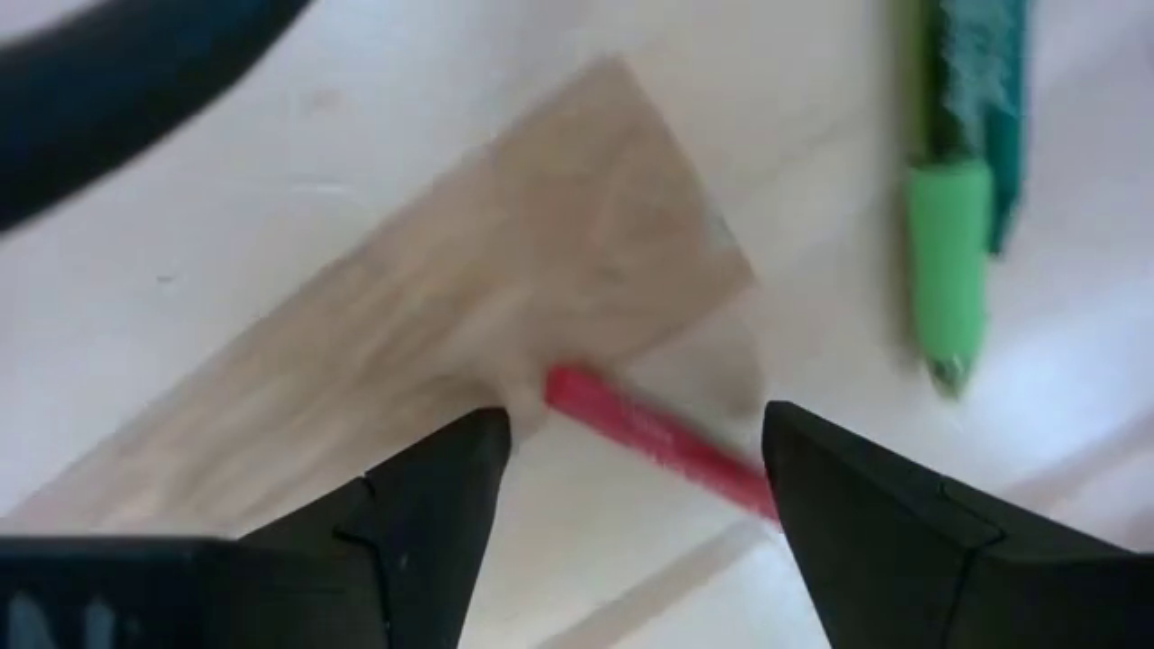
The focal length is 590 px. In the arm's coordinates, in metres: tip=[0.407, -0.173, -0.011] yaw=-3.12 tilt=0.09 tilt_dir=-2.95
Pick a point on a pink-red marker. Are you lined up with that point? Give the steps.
Pink-red marker: at (650, 431)
Going straight down, the gripper lands at: (635, 431)
Offset right in the image ≈ 0.001 m
Offset up in the image ≈ 0.003 m
Image right, in the arm's axes = (cos(yaw), sin(yaw)) = (cos(-3.12), sin(-3.12)) = (-1.000, -0.022)
Image up, in the arm's axes = (-sin(yaw), cos(yaw)) = (0.022, -1.000)
Move = offset right × image right + offset up × image up = 0.001 × (-1.000, -0.022) + 0.003 × (0.022, -1.000) = (-0.001, -0.003) m
Target = tip + move = (0.407, -0.173) + (-0.001, -0.003) = (0.406, -0.176) m
Distance to move = √((-0.001)² + (-0.003)²) = 0.003 m
Lined up (within 0.02 m)? 0.003 < 0.02, so yes
